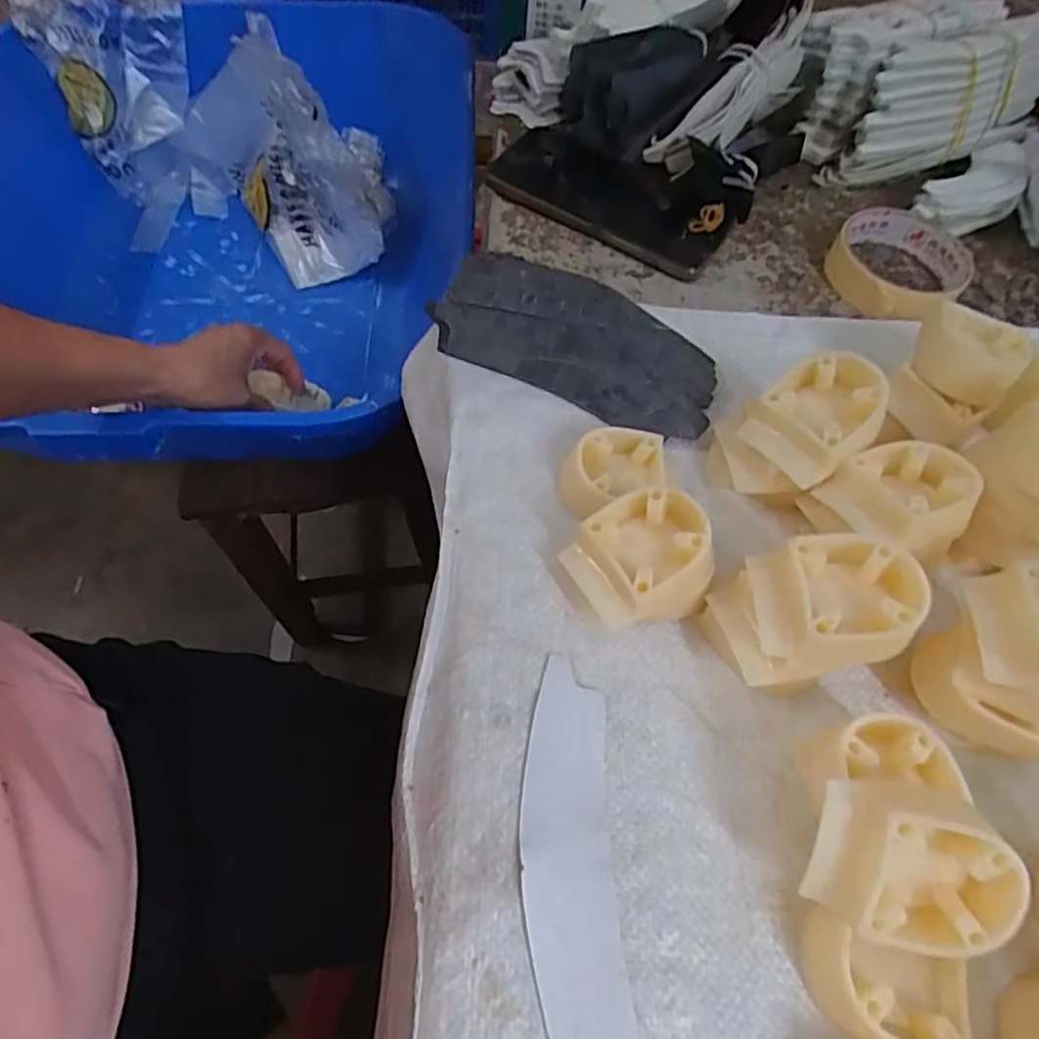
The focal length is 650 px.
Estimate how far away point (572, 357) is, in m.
0.362
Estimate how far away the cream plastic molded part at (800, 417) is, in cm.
32.4
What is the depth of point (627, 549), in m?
0.268
